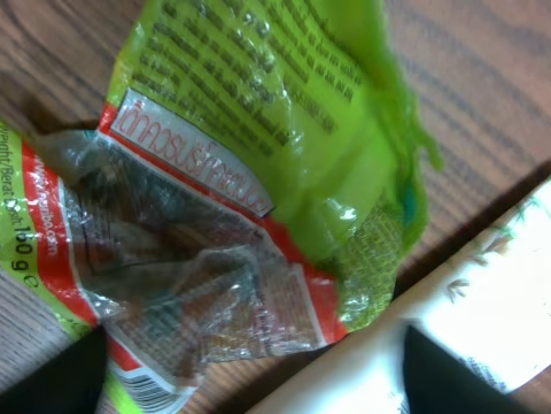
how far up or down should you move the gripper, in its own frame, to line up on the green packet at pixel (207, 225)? up 21 mm
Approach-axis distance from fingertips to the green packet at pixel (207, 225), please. 22 mm
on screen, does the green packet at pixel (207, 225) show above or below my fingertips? above
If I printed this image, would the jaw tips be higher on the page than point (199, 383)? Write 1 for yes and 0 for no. 1
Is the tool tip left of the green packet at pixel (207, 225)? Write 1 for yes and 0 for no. 0
